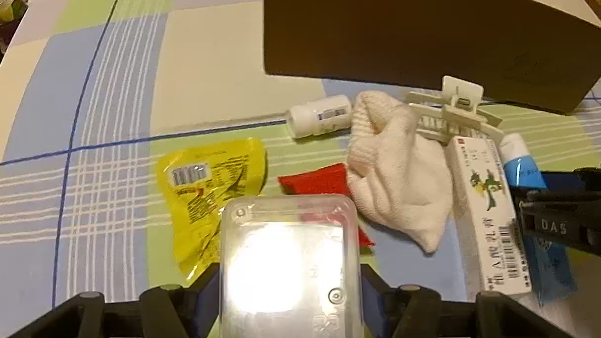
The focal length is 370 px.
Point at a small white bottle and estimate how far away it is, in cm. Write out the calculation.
Position in the image: (326, 114)
Endpoints: (316, 100), (323, 133)
Span in the image = √((323 - 316)² + (133 - 100)²) = 34 px
True span ≈ 2.5 cm
Depth = focal length × true span / span in the image = 370 × 2.5 / 34 = 27.2 cm
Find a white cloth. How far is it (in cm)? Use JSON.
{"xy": [398, 172], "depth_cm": 21.7}
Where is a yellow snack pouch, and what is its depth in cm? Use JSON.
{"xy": [197, 179], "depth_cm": 25.0}
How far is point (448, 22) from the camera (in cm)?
24.8
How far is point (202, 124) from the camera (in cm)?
28.4
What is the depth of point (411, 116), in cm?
22.9
